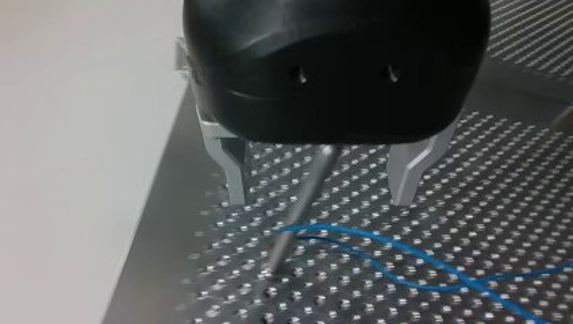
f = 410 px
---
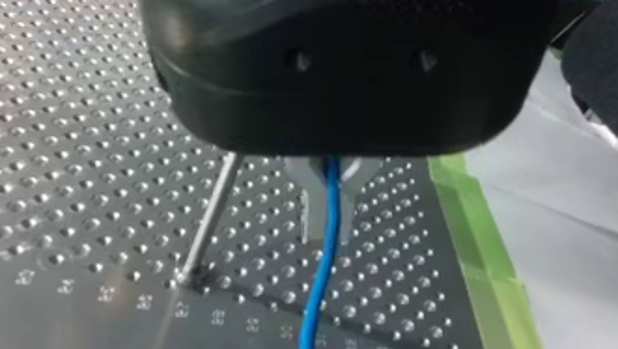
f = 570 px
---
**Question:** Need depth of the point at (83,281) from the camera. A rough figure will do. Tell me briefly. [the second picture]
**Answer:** Looks like 0.29m.

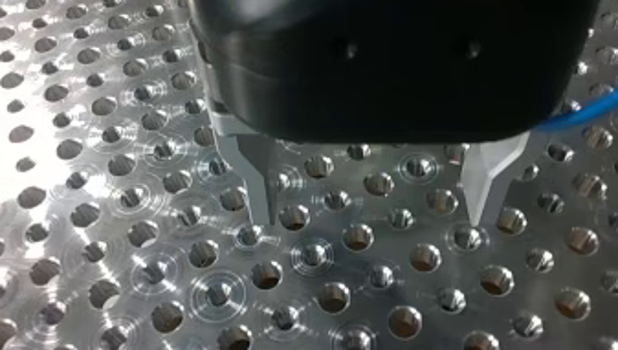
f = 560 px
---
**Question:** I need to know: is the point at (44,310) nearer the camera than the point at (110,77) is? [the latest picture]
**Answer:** Yes.

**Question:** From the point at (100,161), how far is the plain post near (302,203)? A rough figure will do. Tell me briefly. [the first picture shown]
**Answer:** About 0.20m.

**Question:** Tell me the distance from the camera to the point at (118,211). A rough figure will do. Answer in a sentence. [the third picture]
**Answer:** It's roughly 0.17m from the lens.

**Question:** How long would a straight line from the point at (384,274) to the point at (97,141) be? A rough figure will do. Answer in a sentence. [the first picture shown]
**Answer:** It's about 0.28m.

